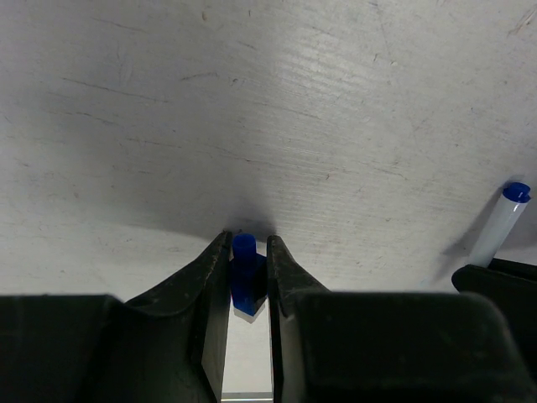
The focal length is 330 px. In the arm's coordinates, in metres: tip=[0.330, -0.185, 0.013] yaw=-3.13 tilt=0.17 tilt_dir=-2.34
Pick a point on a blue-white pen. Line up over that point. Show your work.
Blue-white pen: pixel (513, 201)
Spot straight below the gripper: (249, 238)
Error right in the image ≈ 0.113 m
Error up in the image ≈ 0.020 m
Image right, in the arm's axes = (cos(yaw), sin(yaw)) = (cos(-3.13), sin(-3.13)) = (-1.000, -0.012)
Image up, in the arm's axes = (-sin(yaw), cos(yaw)) = (0.012, -1.000)
Move = error right · image right + error up · image up = 0.113 · (-1.000, -0.012) + 0.020 · (0.012, -1.000) = (-0.113, -0.021) m
New position = tip + move = (0.330, -0.185) + (-0.113, -0.021) = (0.217, -0.206) m
Distance to move = √((-0.113)² + (-0.021)²) = 0.115 m
Lined up before the move (within 0.02 m)? 0.115 ≥ 0.02, so no
